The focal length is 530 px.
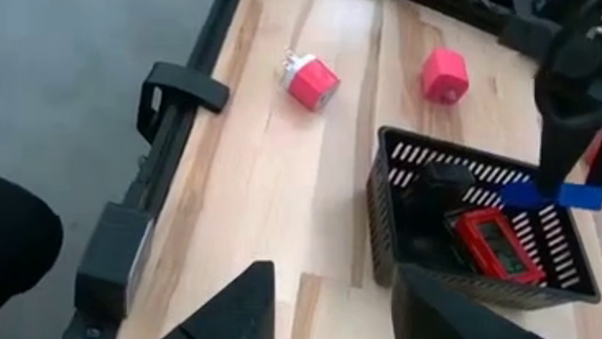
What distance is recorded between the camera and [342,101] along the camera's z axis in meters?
0.466

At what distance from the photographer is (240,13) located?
1.606ft

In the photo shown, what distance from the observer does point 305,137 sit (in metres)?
0.423

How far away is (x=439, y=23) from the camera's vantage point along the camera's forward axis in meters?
0.600

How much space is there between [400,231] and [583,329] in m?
0.161

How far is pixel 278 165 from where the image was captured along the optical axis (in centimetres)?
39.8

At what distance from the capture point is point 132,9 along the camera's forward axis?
171.8cm

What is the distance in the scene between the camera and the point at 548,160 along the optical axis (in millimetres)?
352

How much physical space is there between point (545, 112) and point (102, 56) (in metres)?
1.448

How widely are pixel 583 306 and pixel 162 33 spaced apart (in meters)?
1.535

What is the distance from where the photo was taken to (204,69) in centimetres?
43.1

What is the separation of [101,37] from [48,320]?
0.894 meters

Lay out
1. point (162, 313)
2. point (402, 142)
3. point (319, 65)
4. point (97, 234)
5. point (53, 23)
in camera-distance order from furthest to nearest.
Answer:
point (53, 23) → point (319, 65) → point (402, 142) → point (162, 313) → point (97, 234)

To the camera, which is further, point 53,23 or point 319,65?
point 53,23

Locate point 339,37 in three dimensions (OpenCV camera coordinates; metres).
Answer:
(0.037, -0.127, 0.521)

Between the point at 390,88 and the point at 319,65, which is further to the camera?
the point at 390,88

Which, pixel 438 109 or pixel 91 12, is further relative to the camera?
pixel 91 12

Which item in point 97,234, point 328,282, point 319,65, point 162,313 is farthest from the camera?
point 319,65

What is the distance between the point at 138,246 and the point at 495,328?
216 mm

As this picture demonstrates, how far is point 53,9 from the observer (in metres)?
1.607

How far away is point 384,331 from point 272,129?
0.173 metres

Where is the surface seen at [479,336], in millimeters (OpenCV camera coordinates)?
(24, 23, 72)

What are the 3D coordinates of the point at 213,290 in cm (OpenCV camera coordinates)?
(-5.3, 7.3, 31.9)
